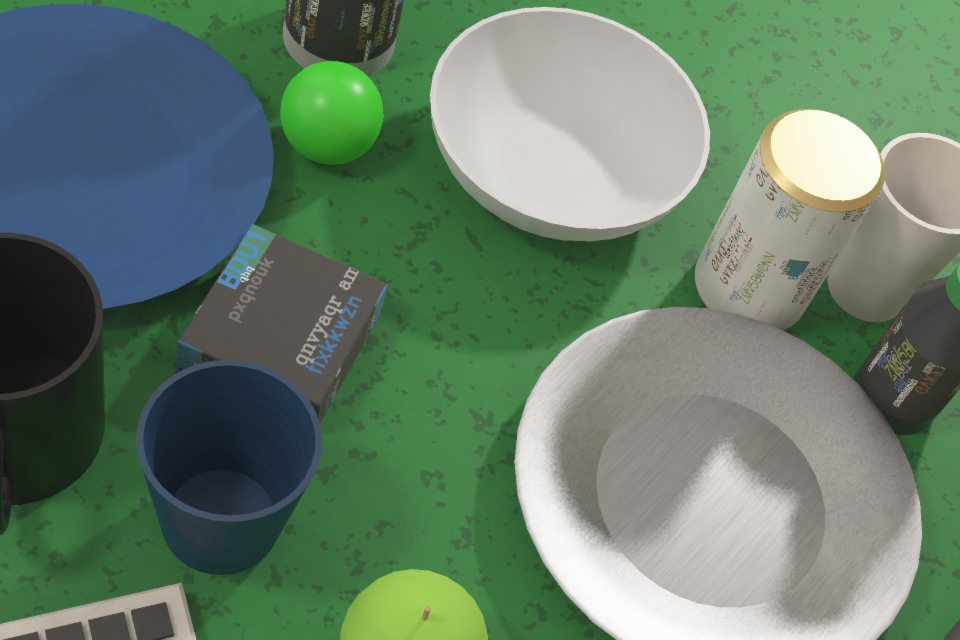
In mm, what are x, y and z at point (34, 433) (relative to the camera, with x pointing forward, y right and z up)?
(705, -196, -50)

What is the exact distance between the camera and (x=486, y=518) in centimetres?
79.7

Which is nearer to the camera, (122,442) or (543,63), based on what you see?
(122,442)

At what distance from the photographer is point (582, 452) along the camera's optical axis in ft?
2.688

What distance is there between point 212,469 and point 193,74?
0.244m

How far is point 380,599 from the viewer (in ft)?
2.305

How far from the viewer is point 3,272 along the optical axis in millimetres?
740

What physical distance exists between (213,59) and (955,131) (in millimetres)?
463

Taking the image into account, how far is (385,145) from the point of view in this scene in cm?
91.6

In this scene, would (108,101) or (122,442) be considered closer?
(122,442)

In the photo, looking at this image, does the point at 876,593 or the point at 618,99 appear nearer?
the point at 876,593

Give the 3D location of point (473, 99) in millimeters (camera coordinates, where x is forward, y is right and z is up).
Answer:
(926, -4, 128)

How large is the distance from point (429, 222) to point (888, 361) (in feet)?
0.852

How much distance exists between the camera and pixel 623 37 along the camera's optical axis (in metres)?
0.935

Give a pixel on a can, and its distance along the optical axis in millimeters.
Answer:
[789, 217], 804 millimeters

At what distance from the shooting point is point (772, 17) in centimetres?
103.4

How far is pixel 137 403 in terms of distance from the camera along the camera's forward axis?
797mm

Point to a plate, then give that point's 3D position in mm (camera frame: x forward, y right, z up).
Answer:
(716, 484), at (828, 122, -85)

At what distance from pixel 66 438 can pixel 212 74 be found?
0.850 feet
